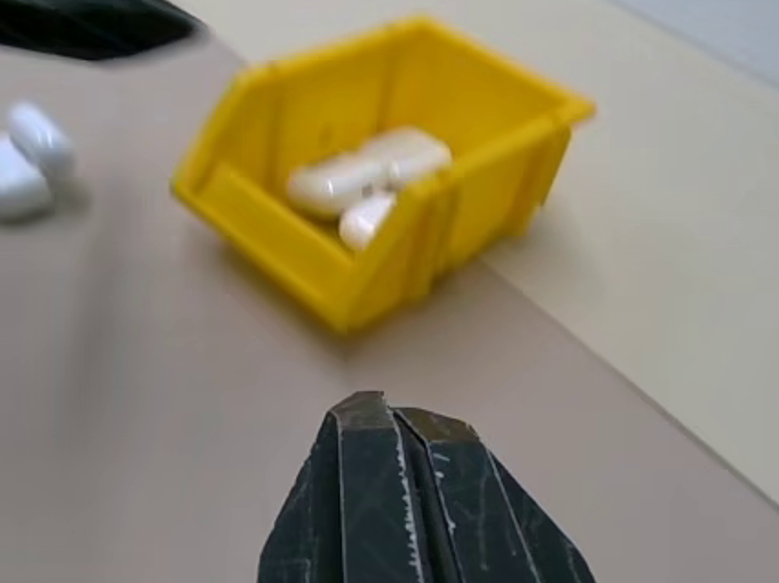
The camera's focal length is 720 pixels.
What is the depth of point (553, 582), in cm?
6.3
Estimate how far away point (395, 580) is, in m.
0.060
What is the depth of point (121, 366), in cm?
30.8
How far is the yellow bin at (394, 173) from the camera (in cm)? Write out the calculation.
Actual size ≈ 15.2 cm
Endpoints: (240, 76), (496, 237)
Apparent size = √((496 - 240)² + (237 - 76)²) = 302 px
Depth = focal length · actual size / apparent size = 720 · 15.2 / 302 = 36.2 cm
